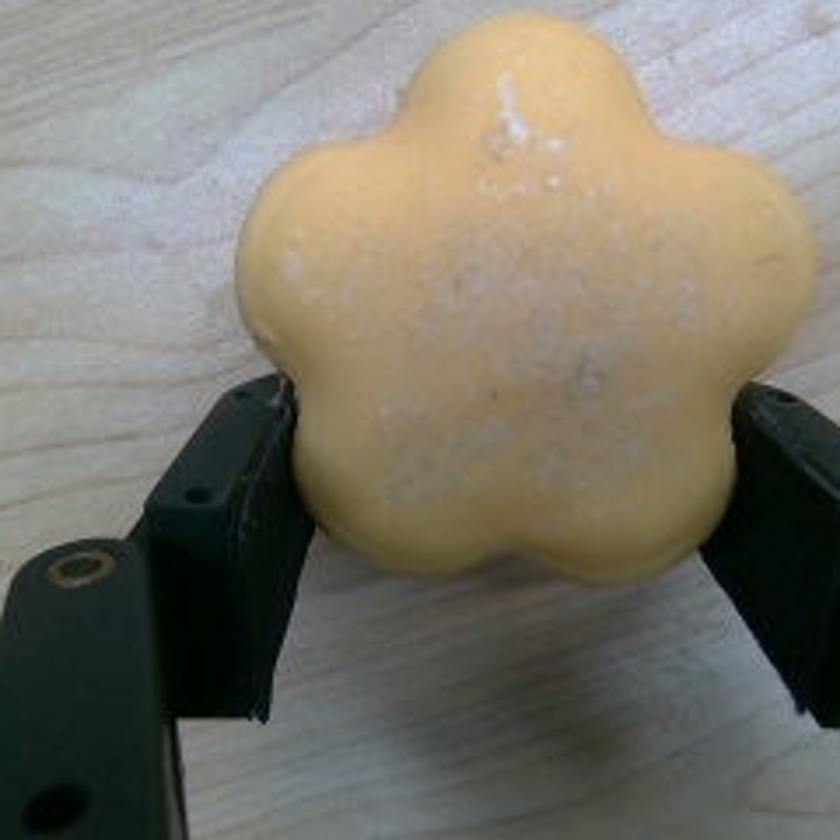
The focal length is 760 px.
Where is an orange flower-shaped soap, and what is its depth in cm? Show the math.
Location: (526, 271)
Opposite edges: (297, 155), (727, 492)
Span in the image = sqrt((727 - 297)**2 + (492 - 155)**2) = 546 px
Physical span ~ 5.8 cm
Distance from the camera = focal length * physical span / span in the image = 760 * 5.8 / 546 = 8.1 cm
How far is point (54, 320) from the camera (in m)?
0.12
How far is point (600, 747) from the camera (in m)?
0.12
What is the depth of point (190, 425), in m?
0.12
